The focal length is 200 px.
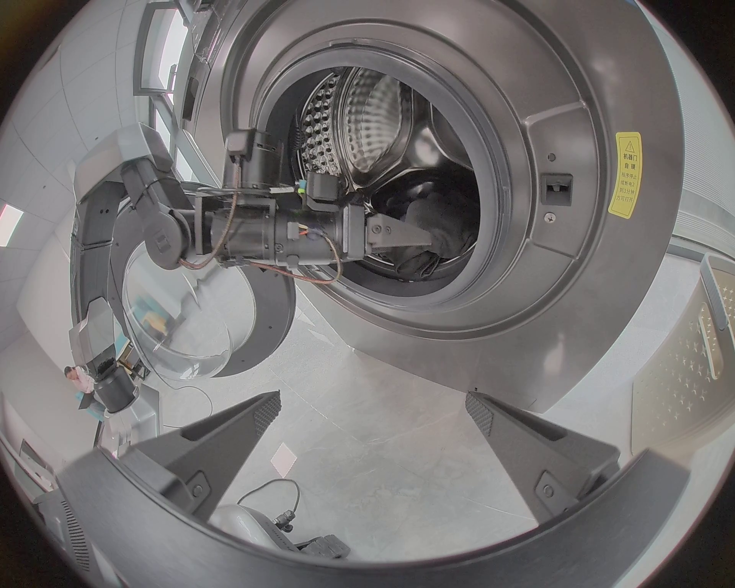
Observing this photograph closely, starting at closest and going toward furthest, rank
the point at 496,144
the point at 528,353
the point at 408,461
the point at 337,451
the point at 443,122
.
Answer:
the point at 496,144 < the point at 528,353 < the point at 443,122 < the point at 408,461 < the point at 337,451

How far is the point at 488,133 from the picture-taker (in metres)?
0.093

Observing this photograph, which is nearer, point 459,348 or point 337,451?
point 459,348

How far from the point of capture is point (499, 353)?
24.2 centimetres

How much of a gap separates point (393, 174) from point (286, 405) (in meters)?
0.783

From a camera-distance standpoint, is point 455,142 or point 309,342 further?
point 309,342

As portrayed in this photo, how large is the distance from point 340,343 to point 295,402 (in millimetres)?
269

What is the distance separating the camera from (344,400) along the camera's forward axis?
551mm

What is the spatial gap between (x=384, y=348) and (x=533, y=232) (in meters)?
0.413

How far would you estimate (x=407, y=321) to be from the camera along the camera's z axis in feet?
1.131

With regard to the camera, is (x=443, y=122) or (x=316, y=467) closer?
(x=443, y=122)

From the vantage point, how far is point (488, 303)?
0.657 feet

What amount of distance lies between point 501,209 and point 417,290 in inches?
6.79

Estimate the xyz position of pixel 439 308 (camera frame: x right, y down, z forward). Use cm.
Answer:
(9.3, 2.0, 25.4)

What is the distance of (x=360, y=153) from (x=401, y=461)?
75.4 centimetres

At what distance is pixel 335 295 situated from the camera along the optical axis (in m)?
0.420

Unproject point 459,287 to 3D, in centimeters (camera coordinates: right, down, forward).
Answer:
(9.9, -0.7, 20.6)

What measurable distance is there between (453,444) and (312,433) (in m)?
0.393

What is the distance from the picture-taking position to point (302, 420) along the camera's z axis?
1.790 ft

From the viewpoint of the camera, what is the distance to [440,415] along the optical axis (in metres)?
0.420

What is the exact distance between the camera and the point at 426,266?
31.1 cm

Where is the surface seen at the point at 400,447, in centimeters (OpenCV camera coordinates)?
(7.6, 36.9, 39.9)

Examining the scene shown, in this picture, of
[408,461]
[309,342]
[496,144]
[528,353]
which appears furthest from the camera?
[309,342]
